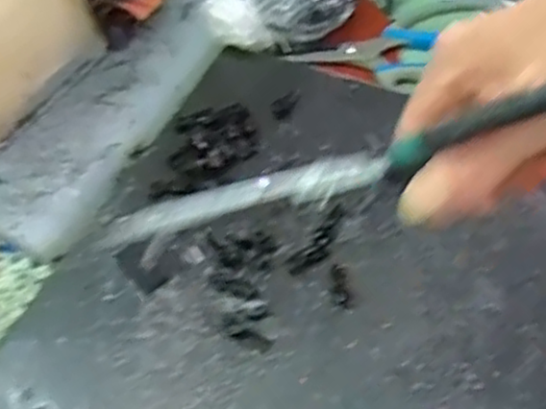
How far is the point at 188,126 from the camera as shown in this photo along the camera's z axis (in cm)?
49.7

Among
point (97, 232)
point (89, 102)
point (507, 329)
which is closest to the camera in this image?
point (507, 329)

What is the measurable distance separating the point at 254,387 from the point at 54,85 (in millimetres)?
273

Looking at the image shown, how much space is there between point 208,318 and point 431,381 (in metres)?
0.13

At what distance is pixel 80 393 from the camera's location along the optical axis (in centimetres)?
40.2

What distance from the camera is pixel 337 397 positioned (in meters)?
0.37

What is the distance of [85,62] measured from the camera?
0.54 meters

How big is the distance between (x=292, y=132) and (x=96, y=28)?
17.0 centimetres

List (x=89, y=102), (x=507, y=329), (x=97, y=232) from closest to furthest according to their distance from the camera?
(x=507, y=329)
(x=97, y=232)
(x=89, y=102)

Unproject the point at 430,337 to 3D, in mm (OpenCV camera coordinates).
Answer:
(82, 69, 377)

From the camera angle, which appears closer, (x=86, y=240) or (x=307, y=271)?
(x=307, y=271)

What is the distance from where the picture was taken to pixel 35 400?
1.330 ft

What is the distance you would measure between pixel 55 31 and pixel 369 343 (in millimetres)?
311

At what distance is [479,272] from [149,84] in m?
0.27

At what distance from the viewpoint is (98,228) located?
470 mm

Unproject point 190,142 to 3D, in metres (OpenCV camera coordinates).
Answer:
(-0.053, -0.040, 0.477)

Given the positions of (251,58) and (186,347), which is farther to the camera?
(251,58)

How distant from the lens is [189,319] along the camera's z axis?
411mm

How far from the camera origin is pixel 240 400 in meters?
0.38

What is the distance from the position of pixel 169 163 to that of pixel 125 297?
0.307ft

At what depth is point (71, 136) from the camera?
511 millimetres

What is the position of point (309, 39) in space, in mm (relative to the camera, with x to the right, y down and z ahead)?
(27, -124, 548)

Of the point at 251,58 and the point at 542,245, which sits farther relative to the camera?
the point at 251,58
